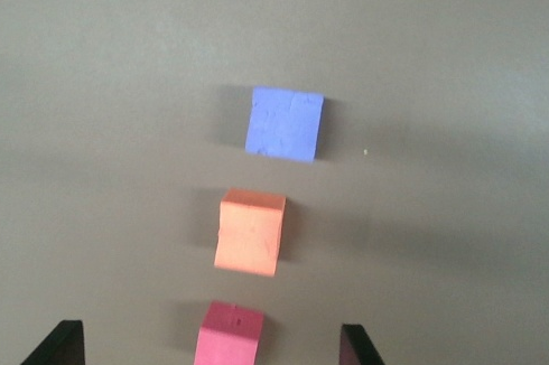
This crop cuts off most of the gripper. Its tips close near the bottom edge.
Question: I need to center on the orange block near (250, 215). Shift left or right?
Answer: Right.

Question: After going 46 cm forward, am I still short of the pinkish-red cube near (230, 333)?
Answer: No.

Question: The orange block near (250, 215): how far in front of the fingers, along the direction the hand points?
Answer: Approx. 23.5 cm.

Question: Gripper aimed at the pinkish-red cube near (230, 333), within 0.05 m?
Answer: No.

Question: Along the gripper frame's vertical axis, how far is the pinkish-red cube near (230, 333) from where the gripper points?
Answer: Down 11.1 cm.

